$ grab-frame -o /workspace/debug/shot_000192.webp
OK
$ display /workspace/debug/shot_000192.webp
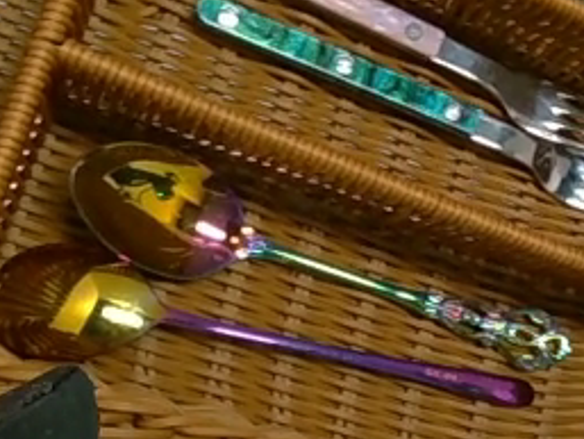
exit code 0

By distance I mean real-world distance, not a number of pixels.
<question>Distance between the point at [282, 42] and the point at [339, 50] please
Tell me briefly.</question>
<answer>0.9 in or so.</answer>
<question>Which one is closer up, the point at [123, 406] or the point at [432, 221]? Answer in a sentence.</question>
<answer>The closer one is the point at [123, 406].</answer>
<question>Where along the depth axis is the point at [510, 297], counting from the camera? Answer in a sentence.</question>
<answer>The camera is 14.0 in from the point at [510, 297].</answer>
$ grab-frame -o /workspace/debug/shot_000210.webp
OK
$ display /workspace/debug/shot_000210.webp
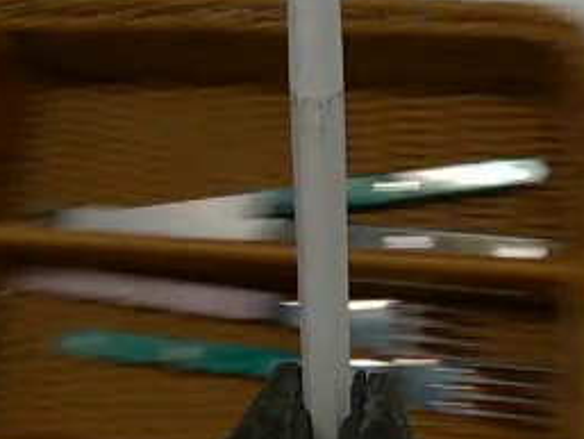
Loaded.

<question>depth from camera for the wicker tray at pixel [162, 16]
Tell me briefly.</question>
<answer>Looks like 15.0 in.</answer>
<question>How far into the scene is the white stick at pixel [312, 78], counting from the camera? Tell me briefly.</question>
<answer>Around 4.7 in.</answer>
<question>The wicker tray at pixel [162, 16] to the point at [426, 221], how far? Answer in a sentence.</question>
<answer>I'd say 5.5 in.</answer>
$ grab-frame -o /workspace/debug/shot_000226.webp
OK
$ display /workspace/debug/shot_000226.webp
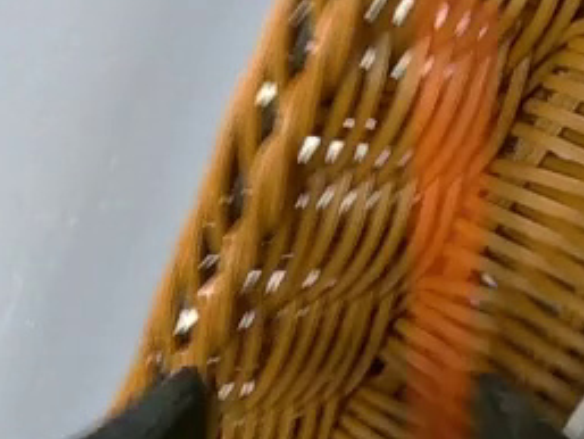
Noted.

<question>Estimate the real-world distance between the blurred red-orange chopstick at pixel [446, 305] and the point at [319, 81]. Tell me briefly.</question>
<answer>Somewhere around 2.5 in.</answer>
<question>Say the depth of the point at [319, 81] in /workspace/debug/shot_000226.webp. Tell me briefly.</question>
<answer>6.0 in or so.</answer>
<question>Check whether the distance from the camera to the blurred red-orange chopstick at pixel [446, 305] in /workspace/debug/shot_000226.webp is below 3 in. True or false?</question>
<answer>False</answer>
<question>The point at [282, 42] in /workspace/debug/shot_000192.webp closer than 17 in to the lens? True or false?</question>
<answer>True</answer>
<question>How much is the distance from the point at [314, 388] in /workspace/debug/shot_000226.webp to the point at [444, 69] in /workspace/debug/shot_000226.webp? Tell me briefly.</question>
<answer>Straight line: 3.0 in.</answer>
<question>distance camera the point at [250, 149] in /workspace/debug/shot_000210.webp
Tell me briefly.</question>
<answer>Maybe 16.3 in.</answer>
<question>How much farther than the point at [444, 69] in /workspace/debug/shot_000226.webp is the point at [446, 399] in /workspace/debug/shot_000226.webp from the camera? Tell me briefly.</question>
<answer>Something like 1.1 in.</answer>
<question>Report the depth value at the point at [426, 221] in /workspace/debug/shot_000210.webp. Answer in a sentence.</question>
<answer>I'd estimate 15.1 in.</answer>
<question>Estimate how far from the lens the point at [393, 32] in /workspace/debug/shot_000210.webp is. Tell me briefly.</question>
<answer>Around 14.1 in.</answer>
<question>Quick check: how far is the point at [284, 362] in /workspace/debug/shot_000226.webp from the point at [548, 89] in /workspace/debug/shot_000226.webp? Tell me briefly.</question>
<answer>Somewhere around 3.0 in.</answer>
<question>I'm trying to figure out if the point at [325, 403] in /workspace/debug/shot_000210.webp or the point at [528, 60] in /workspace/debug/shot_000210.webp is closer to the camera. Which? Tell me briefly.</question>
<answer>Looks like the point at [325, 403] in /workspace/debug/shot_000210.webp.</answer>
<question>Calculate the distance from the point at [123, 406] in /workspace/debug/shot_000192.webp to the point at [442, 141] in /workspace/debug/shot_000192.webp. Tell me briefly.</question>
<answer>Looks like 6.7 in.</answer>
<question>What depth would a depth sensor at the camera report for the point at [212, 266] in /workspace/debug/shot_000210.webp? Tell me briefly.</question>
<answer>15.0 in.</answer>
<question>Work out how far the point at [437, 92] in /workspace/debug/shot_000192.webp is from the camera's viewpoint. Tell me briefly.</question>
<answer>13.7 in, roughly.</answer>
